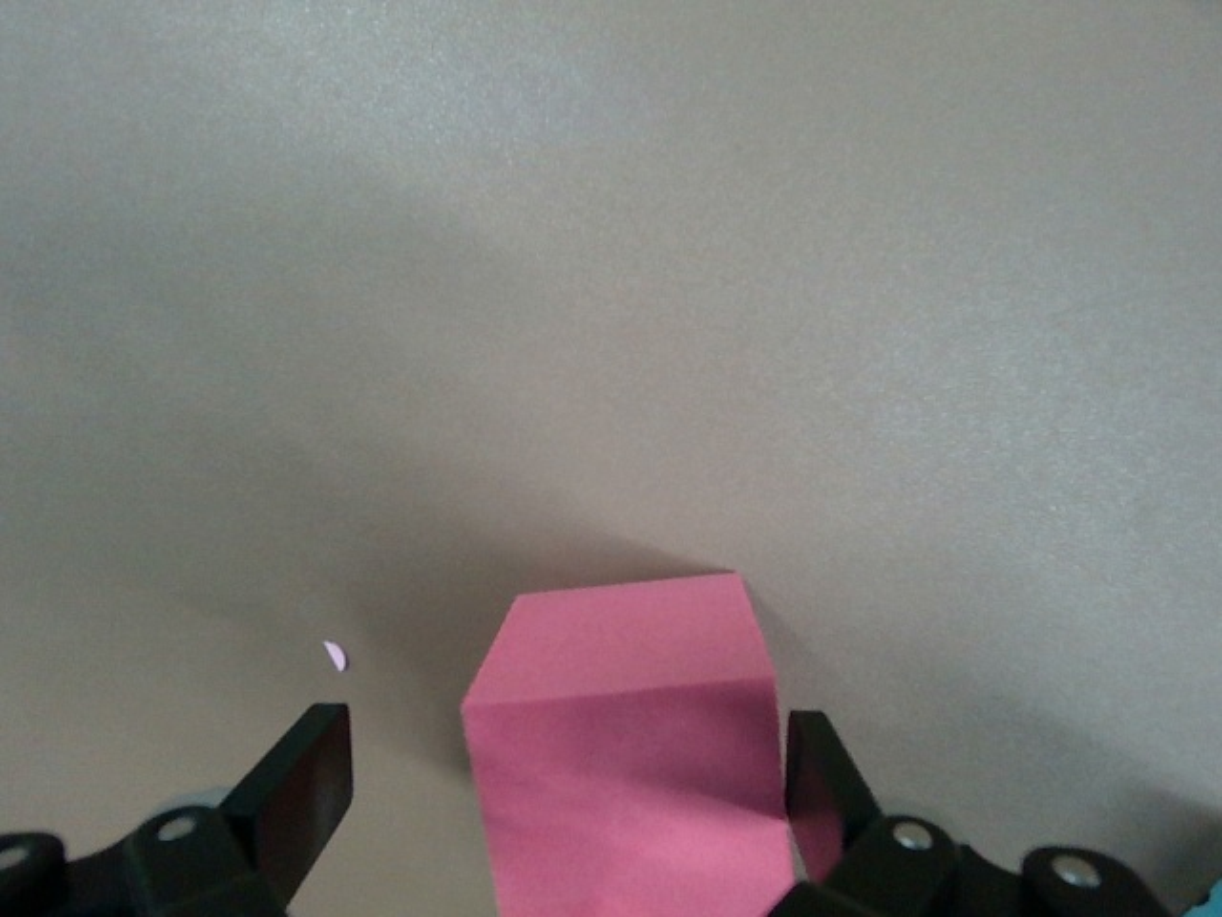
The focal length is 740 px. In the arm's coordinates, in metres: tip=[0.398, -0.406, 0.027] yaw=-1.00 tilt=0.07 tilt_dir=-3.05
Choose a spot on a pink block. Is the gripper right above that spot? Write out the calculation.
Pink block: pixel (621, 726)
Where the gripper would land: (570, 746)
Offset right in the image: about 0.013 m
Offset up in the image: about 0.019 m
Image right, in the arm's axes = (cos(yaw), sin(yaw)) = (cos(-1.00), sin(-1.00)) = (0.540, -0.841)
Image up, in the arm's axes = (-sin(yaw), cos(yaw)) = (0.841, 0.540)
Move = offset right * image right + offset up * image up = 0.013 * (0.540, -0.841) + 0.019 * (0.841, 0.540) = (0.023, -0.001) m
New position = tip + move = (0.398, -0.406) + (0.023, -0.001) = (0.421, -0.407) m
Length of the move = sqrt(0.023^2 + (-0.001)^2) = 0.023 m
Lined up (within 0.02 m)? 0.023 >= 0.02, so no
